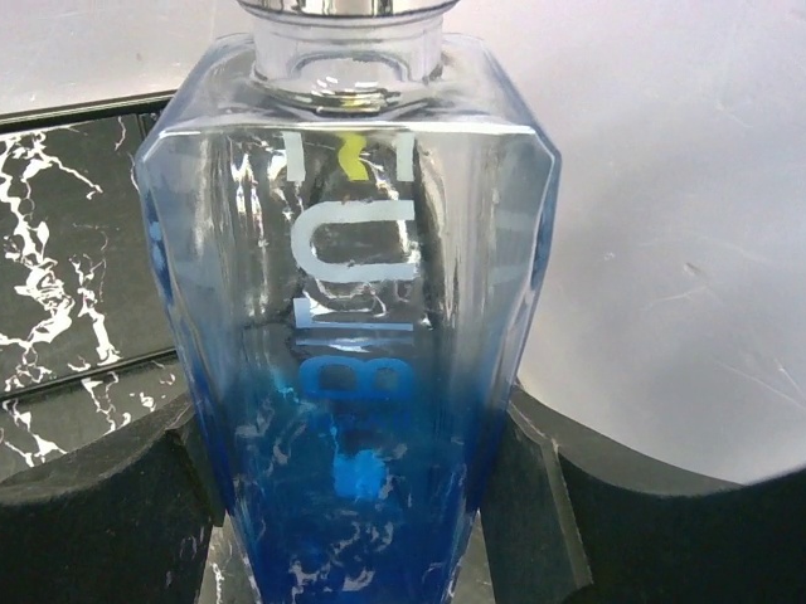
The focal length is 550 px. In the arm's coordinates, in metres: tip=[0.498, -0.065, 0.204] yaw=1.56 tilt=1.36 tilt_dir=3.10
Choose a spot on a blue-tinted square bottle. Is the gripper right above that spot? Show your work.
Blue-tinted square bottle: pixel (350, 315)
Where the gripper would land: (354, 377)
Offset right in the picture ≈ -0.009 m
Offset up in the picture ≈ -0.006 m, after correcting for the viewing angle (in raw pixels, the point is above the landing spot)
Picture right, in the arm's axes = (cos(yaw), sin(yaw)) = (cos(1.56), sin(1.56)) = (0.011, 1.000)
Picture up, in the arm's axes = (-sin(yaw), cos(yaw)) = (-1.000, 0.011)
Move = offset right * picture right + offset up * picture up = -0.009 * (0.011, 1.000) + (-0.006) * (-1.000, 0.011) = (0.006, -0.009) m
New position = tip + move = (0.498, -0.065) + (0.006, -0.009) = (0.504, -0.074) m
Length of the move = sqrt(0.006^2 + (-0.009)^2) = 0.011 m
Lined up (within 0.02 m)? 0.011 < 0.02, so yes
